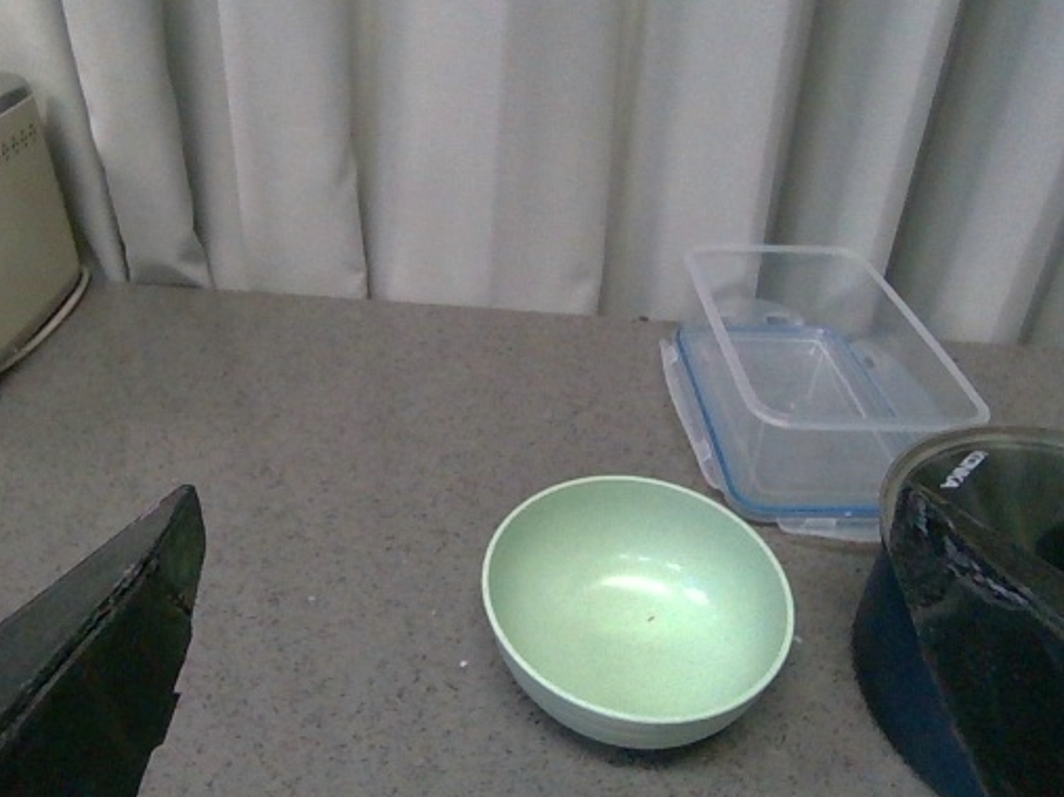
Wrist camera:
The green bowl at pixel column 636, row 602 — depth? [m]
Looks like 0.418m.
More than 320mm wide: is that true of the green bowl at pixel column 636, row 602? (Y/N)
N
